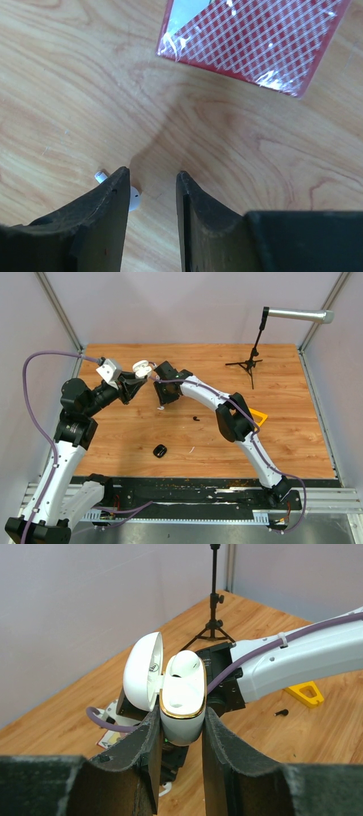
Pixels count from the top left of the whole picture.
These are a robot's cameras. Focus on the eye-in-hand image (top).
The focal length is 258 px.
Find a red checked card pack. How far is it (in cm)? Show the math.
Pixel: (253, 36)
Edges: (157, 49), (326, 49)
Apparent span = 326 - 157 = 169 px
Actual span ≈ 6.6 cm
Depth = focal length × actual span / apparent span = 258 × 6.6 / 169 = 10.1 cm
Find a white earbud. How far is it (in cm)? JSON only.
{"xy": [135, 198], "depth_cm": 16.4}
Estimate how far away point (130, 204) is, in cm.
16.6
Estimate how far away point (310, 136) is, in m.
0.129
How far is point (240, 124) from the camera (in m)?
0.134
